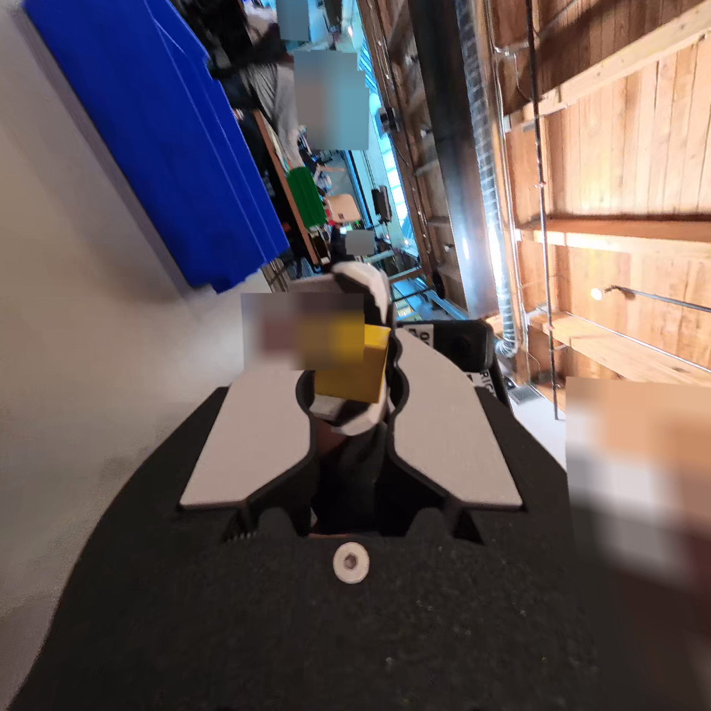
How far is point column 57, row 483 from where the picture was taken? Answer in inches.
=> Maybe 6.5in.
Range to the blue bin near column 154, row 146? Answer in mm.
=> Roughly 300mm from the viewpoint.
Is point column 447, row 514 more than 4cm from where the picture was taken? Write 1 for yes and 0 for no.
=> 1
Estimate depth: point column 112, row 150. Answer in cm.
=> Approximately 30.3cm.
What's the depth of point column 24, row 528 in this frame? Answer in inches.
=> I'd estimate 5.7in.
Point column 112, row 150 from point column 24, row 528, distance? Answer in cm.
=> Just about 34.4cm.
